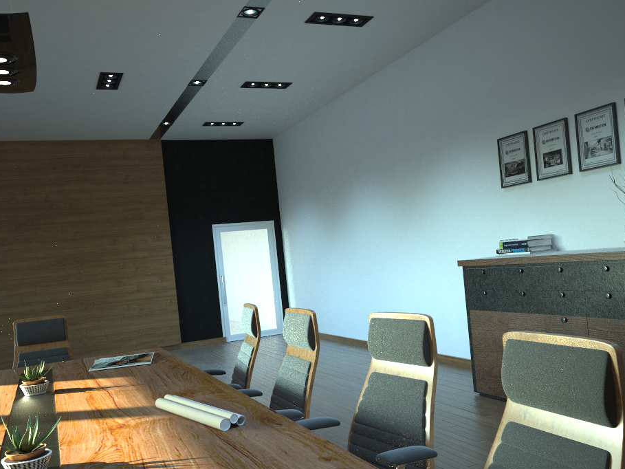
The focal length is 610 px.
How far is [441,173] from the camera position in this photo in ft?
22.9

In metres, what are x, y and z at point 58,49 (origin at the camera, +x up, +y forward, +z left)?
(1.85, 6.19, 2.55)

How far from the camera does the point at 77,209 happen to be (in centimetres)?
1011

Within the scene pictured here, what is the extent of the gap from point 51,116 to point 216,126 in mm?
2644

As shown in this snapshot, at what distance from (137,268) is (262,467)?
9.16 metres

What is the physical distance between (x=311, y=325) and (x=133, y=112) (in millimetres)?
6690

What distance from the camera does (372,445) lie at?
8.22 feet

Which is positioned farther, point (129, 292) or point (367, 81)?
point (129, 292)

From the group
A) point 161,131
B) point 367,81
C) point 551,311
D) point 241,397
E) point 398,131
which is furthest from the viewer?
point 161,131

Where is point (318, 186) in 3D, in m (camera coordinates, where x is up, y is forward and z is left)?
(0.79, 9.99, -0.10)

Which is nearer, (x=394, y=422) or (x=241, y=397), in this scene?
(x=394, y=422)

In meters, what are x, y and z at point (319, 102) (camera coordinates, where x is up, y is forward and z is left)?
(1.99, 9.33, -0.10)

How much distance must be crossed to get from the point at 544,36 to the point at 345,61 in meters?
2.63

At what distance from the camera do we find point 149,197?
10601 millimetres

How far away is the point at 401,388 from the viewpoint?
8.05ft

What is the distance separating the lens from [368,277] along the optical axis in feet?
28.5

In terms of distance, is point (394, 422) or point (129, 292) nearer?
point (394, 422)

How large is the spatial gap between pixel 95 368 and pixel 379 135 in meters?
5.30

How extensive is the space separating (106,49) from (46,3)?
1.15 m

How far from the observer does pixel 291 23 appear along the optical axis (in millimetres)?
6145

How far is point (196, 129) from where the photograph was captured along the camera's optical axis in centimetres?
1031

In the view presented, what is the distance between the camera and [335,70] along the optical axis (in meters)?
7.84

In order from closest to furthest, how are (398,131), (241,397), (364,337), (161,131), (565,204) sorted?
(241,397)
(565,204)
(398,131)
(364,337)
(161,131)
